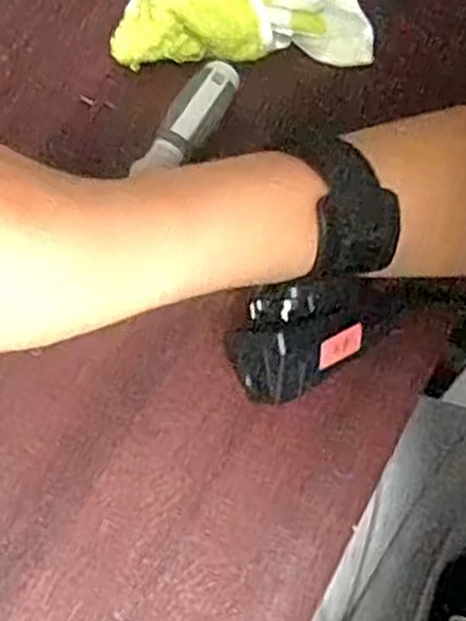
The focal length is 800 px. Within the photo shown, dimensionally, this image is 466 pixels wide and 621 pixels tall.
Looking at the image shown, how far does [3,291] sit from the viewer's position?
9.34 inches

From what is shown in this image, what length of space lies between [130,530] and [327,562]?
0.277ft

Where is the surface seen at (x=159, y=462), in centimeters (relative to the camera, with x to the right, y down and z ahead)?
(-3.3, 6.8, 36.9)

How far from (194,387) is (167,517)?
60mm

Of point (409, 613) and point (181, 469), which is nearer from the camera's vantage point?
point (181, 469)

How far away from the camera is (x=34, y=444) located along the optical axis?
370mm

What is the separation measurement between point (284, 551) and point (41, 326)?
6.54 inches

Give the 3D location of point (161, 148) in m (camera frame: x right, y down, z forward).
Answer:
(-0.038, -0.086, 0.418)

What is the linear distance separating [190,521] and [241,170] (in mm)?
160

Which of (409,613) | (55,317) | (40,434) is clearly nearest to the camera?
(55,317)

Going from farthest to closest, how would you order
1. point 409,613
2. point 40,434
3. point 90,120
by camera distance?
point 90,120
point 409,613
point 40,434

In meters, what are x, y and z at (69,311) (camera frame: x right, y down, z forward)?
(-0.051, 0.000, 0.248)

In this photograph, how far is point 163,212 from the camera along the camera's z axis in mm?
271

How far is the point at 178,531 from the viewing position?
1.166 ft

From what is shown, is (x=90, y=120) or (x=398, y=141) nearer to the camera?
(x=398, y=141)

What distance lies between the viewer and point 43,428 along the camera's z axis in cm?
37.4

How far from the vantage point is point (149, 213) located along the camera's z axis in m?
0.269

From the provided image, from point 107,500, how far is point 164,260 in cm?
14.2

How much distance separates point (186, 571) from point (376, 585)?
0.214 metres

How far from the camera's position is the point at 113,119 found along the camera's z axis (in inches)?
25.26

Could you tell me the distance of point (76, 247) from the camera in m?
0.248

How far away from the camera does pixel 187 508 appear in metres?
0.360

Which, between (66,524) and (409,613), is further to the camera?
(409,613)
